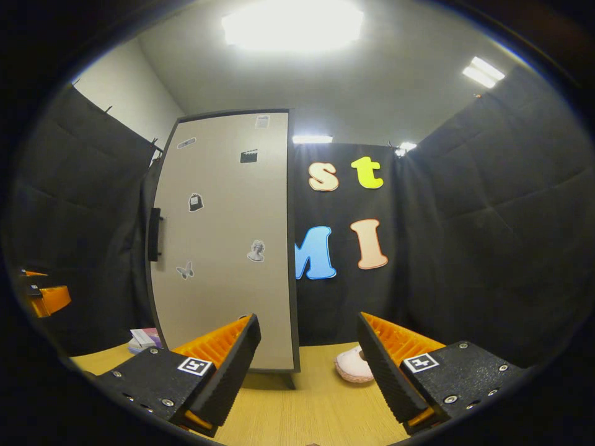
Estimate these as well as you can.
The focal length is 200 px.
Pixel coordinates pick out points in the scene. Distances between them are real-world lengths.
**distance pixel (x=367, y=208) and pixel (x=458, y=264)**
0.651 m

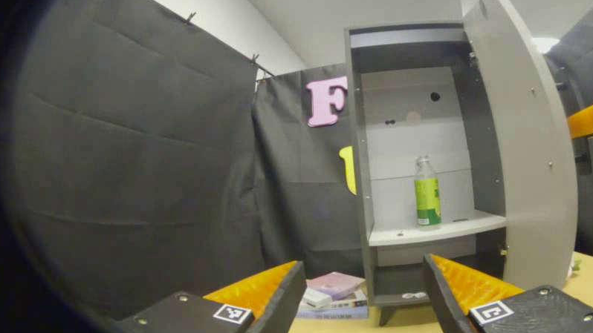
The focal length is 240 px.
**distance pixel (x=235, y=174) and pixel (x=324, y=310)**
0.867 m

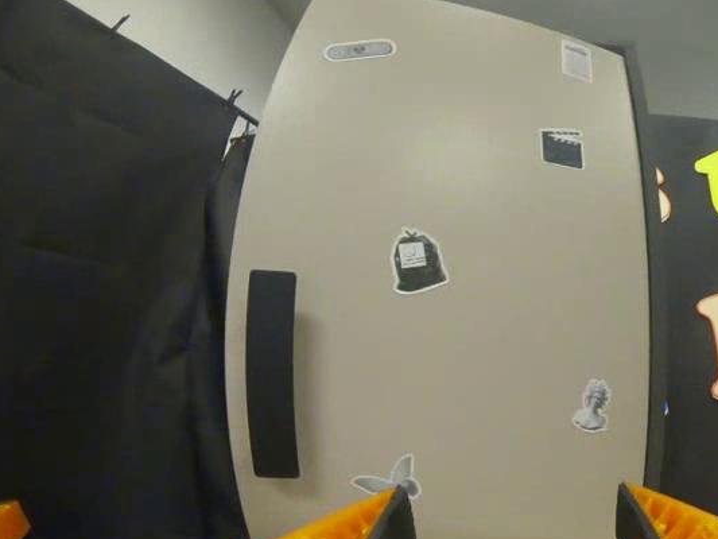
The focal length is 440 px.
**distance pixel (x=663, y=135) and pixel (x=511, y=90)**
0.887 m

